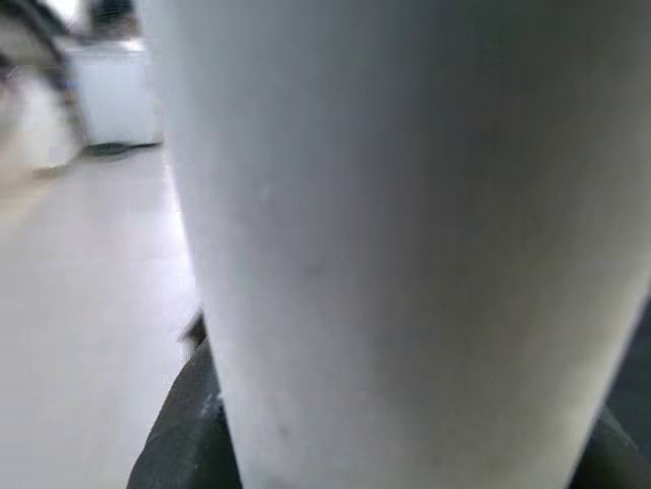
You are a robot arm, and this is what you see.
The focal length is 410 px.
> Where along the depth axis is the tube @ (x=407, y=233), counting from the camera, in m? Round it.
The tube @ (x=407, y=233) is at a depth of 0.04 meters.
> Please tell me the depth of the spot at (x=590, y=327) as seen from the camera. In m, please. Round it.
The distance between the lens and the spot at (x=590, y=327) is 0.04 meters.
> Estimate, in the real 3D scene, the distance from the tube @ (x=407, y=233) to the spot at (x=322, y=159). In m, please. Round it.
As the crow flies, the tube @ (x=407, y=233) to the spot at (x=322, y=159) is 0.01 meters.
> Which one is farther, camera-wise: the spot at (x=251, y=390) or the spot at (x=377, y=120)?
Between the spot at (x=251, y=390) and the spot at (x=377, y=120), the greater distance from the camera belongs to the spot at (x=251, y=390).
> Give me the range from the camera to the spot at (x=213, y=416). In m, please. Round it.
The estimated depth of the spot at (x=213, y=416) from the camera is 0.06 meters.
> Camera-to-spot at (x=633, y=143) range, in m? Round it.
Relative to the camera, the spot at (x=633, y=143) sits at a depth of 0.03 meters.
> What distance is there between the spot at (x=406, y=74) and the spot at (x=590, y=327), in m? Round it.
The actual distance between the spot at (x=406, y=74) and the spot at (x=590, y=327) is close to 0.03 meters.
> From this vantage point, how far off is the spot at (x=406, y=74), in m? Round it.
The distance from the camera to the spot at (x=406, y=74) comes out to 0.03 meters.
